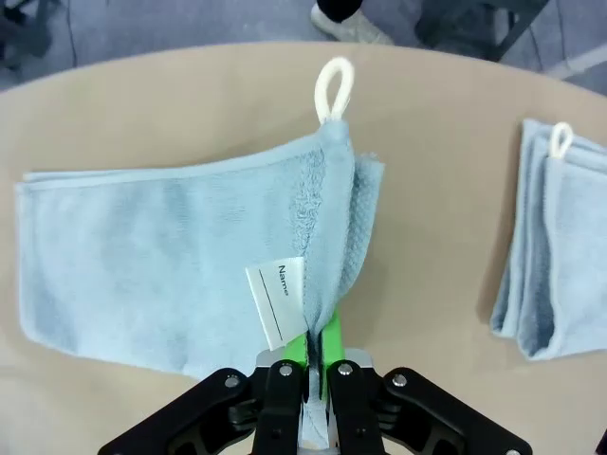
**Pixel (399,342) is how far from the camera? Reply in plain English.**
Looking through the camera, pixel (399,342) is about 25.5 cm away.

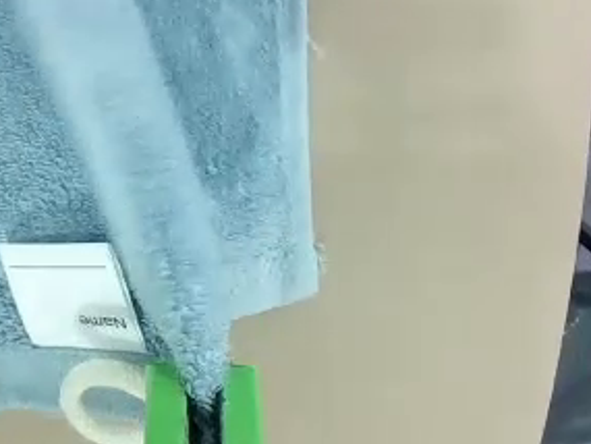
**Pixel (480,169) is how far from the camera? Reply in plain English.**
Looking through the camera, pixel (480,169) is about 25.4 cm away.

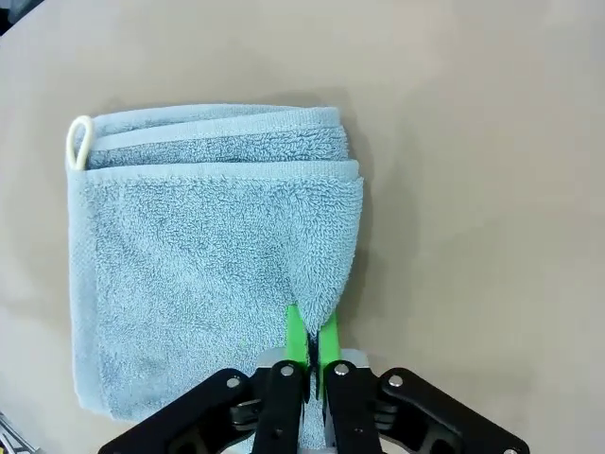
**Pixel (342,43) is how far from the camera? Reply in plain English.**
Looking through the camera, pixel (342,43) is about 13.0 cm away.

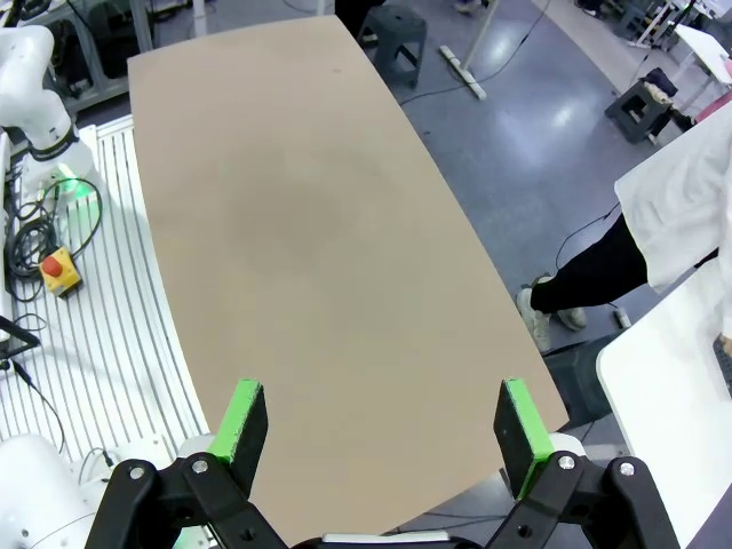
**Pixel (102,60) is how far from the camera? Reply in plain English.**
Looking through the camera, pixel (102,60) is about 163.1 cm away.

